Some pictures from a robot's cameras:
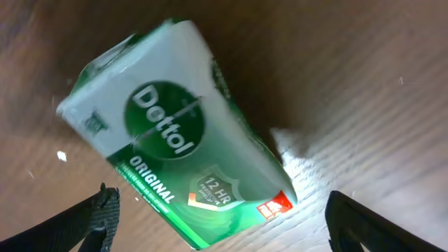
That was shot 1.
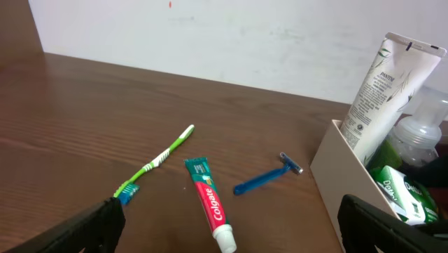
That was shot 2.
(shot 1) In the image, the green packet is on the left.
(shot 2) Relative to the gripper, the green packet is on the right.
